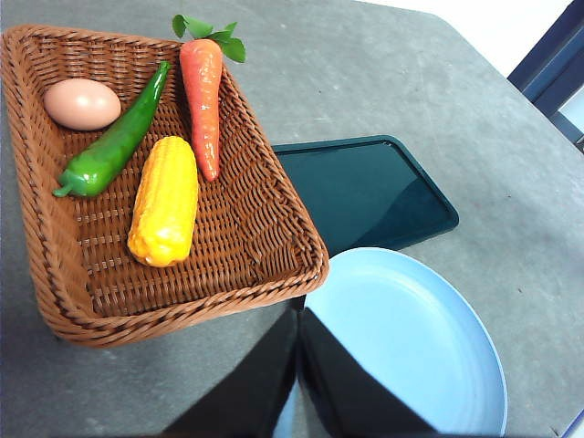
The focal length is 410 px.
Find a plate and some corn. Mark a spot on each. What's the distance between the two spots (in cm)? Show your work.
Plate: at (410, 347), depth ≈ 38.7 cm
Corn: at (164, 201), depth ≈ 30.5 cm
Difference in the image plane ≈ 24.2 cm
Depth difference = 38.7 - 30.5 = 8.2 cm
Straight-line distance = sqrt(difference in the image plane^2 + depth difference^2) = sqrt(24.2^2 + 8.2^2) = 25.6 cm
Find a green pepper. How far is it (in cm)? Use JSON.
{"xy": [113, 142], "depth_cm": 34.5}
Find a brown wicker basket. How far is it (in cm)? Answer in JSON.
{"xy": [26, 182], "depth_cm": 26.7}
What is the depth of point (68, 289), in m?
0.243
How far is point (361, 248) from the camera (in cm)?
40.2
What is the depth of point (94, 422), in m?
0.258
